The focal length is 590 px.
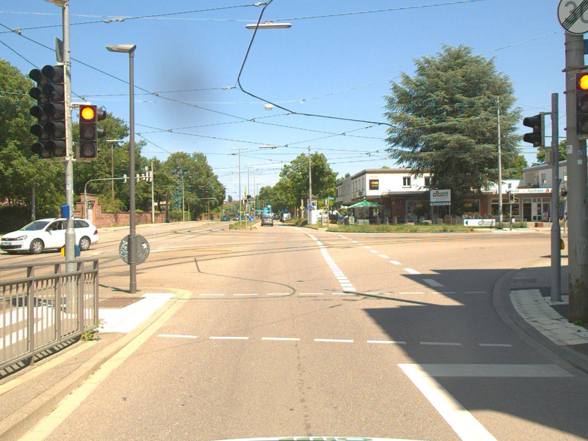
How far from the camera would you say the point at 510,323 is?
8689 mm

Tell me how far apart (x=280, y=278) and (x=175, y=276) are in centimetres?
274

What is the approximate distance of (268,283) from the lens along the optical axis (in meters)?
13.5

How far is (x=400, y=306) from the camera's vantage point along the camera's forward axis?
10201 mm

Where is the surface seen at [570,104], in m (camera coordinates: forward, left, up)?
(8.34, -3.90, 1.56)

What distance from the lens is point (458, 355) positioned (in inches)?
264

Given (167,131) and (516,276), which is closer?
(516,276)

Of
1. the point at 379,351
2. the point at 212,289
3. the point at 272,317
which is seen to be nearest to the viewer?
the point at 379,351

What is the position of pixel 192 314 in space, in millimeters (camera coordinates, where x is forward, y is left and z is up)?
(9434, 1615, -1426)

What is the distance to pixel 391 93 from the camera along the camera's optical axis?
6712cm

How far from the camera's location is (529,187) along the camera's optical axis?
7002 cm

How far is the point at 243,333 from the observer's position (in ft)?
25.8

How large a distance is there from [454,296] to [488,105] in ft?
188

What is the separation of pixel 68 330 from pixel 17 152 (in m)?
46.8

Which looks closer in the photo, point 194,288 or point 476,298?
point 476,298

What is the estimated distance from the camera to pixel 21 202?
184 ft

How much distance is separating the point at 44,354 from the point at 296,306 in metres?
4.79

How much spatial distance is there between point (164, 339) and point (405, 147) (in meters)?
65.0

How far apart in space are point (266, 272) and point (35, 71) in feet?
28.0

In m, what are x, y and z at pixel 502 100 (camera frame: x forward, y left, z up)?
(62.68, -22.04, 12.04)

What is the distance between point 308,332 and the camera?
7963 mm

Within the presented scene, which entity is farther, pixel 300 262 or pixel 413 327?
pixel 300 262

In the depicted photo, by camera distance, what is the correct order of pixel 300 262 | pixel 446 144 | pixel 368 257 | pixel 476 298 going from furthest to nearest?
1. pixel 446 144
2. pixel 368 257
3. pixel 300 262
4. pixel 476 298
